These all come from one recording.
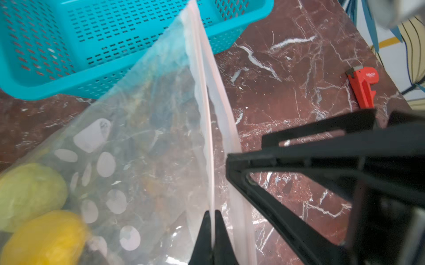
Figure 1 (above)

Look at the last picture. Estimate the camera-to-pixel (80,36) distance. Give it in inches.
10.9 inches.

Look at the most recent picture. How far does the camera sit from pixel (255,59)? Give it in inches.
12.8 inches.

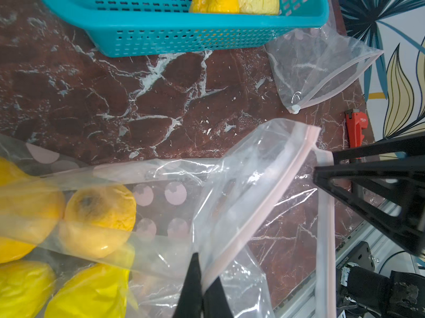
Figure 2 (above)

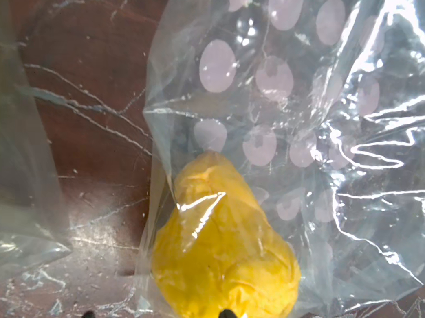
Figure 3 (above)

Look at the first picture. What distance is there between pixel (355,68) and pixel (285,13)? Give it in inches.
7.9 inches.

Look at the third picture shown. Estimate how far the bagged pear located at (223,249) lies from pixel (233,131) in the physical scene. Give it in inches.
2.8 inches.

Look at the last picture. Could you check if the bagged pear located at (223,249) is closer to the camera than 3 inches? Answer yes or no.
No.

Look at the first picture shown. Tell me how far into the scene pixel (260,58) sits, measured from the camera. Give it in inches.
12.9 inches.

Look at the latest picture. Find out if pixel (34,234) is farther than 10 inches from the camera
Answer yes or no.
No.

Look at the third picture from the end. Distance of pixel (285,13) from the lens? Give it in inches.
14.1 inches.

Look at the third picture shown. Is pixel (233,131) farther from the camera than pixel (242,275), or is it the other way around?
Pixel (233,131).

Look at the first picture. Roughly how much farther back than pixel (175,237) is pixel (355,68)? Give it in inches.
3.7 inches.

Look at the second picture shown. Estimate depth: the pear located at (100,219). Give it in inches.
6.6 inches.

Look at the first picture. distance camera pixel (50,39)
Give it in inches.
9.1 inches.

